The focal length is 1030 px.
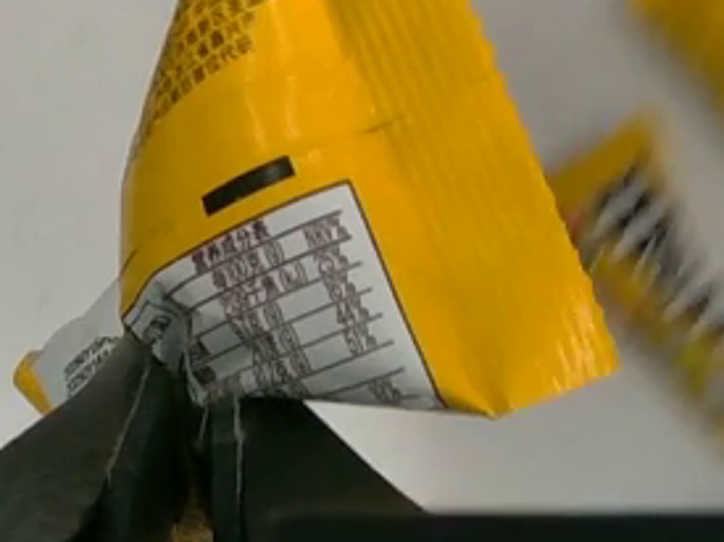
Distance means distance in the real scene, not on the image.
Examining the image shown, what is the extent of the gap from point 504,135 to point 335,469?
0.036 metres

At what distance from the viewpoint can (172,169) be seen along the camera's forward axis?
0.114 metres

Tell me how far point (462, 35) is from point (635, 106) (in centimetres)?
33.1

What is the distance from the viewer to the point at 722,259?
0.411 m

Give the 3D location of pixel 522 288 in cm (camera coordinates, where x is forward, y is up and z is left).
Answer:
(10.2, -0.2, -1.5)

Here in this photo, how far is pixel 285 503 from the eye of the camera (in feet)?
0.259

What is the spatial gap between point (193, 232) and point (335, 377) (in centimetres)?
2.2

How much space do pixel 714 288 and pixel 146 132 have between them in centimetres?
33.1

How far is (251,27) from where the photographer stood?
108 millimetres

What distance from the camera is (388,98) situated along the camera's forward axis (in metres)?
0.102

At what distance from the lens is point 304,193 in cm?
10.5

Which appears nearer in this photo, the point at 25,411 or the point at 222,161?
the point at 222,161

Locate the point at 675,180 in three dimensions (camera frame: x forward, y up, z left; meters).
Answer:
(0.412, 0.036, -0.120)

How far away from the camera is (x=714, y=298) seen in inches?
15.98

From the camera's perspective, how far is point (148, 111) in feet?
0.388

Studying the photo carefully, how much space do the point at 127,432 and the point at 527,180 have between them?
0.045 meters

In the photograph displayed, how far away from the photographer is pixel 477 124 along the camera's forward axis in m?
0.101

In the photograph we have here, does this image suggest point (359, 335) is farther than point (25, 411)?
No

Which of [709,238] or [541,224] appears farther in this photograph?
[709,238]

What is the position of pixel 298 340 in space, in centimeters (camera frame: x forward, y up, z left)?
(10.8, -0.7, 0.7)

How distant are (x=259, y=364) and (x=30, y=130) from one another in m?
0.320
